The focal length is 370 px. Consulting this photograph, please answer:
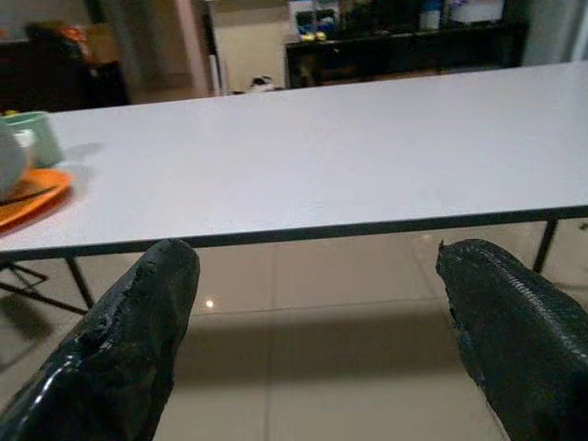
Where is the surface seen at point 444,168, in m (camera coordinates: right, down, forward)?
(0.176, -0.056, 0.436)

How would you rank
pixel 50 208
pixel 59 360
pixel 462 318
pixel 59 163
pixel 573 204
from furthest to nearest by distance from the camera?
pixel 59 163 → pixel 50 208 → pixel 573 204 → pixel 462 318 → pixel 59 360

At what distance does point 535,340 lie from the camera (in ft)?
0.22

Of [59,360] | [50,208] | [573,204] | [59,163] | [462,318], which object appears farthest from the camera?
[59,163]

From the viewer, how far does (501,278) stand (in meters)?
0.07

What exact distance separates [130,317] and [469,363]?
7.4cm

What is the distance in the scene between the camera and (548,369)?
6.6 centimetres

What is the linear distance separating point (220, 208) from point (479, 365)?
351 mm

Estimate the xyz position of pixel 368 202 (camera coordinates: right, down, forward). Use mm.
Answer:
(78, -14, 386)

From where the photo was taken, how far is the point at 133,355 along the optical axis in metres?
0.06

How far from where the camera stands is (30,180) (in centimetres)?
51.0

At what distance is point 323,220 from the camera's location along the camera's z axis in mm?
360

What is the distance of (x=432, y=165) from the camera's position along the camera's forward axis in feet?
1.46

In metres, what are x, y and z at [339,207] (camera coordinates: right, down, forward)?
(0.047, -0.009, 0.382)

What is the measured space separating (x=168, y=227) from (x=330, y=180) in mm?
188

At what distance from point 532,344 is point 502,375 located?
1.0 cm

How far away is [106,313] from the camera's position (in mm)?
65

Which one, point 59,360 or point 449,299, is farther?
point 449,299

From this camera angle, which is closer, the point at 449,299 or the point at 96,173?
the point at 449,299

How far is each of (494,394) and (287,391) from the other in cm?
94.7

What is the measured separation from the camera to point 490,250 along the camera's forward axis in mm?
81

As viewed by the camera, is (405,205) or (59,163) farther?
(59,163)
